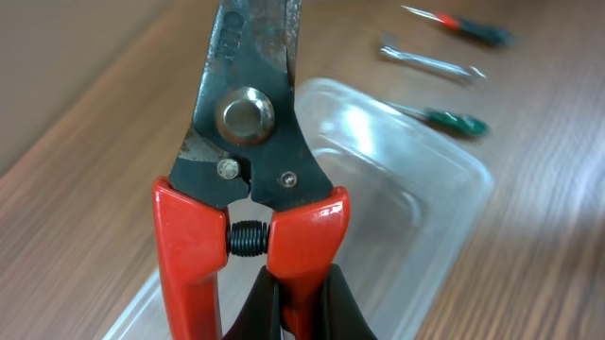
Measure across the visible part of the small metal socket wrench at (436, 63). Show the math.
Physical span ≈ 13.0 cm
Edge pixels: (383, 43), (475, 79)
Span in pixels = √((475 - 383)² + (79 - 43)²) = 99 px
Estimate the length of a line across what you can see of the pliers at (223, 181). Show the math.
Physical span ≈ 4.4 cm
Edge pixels: (153, 194), (319, 165)
Span in pixels = √((319 - 153)² + (194 - 165)²) = 169 px
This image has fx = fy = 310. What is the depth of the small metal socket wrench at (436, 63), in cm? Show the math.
Distance = focal length · physical span / span in pixels = 310 · 13.0 / 99 = 40.7 cm
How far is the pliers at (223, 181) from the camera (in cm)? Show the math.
Distance = focal length · physical span / span in pixels = 310 · 4.4 / 169 = 8.1 cm
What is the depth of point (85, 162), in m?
0.39
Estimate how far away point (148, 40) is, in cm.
45.3
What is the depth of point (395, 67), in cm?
41.0
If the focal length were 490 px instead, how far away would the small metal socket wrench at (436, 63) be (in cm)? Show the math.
Distance = focal length · physical span / span in pixels = 490 · 13.0 / 99 = 64.3 cm
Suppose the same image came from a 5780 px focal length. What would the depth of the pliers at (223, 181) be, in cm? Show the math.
Distance = focal length · physical span / span in pixels = 5780 · 4.4 / 169 = 150.5 cm
